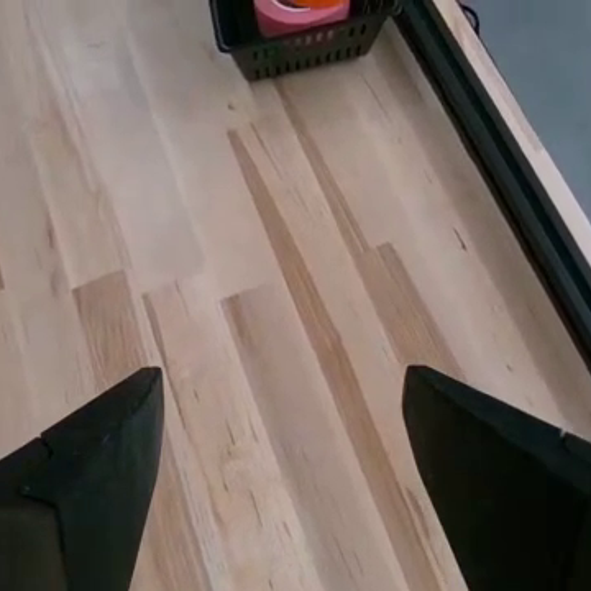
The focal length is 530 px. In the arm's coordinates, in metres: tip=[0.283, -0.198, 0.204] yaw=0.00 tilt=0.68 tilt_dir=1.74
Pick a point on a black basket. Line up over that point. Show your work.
Black basket: pixel (335, 41)
Where the gripper would land: (306, 438)
Gap right in the picture ≈ 0.027 m
Gap up in the picture ≈ 0.244 m
Picture right, in the arm's axes = (cos(yaw), sin(yaw)) = (cos(0.00), sin(0.00)) = (1.000, 0.000)
Picture up, in the arm's axes = (-sin(yaw), cos(yaw)) = (0.000, 1.000)
Move = gap right × picture right + gap up × picture up = 0.027 × (1.000, 0.000) + 0.244 × (0.000, 1.000) = (0.027, 0.244) m
Goal = tip + move = (0.283, -0.198) + (0.027, 0.244) = (0.310, 0.046) m
Length of the move = √(0.027² + 0.244²) = 0.245 m
Lined up before the move (within 0.02 m)? 0.245 ≥ 0.02, so no
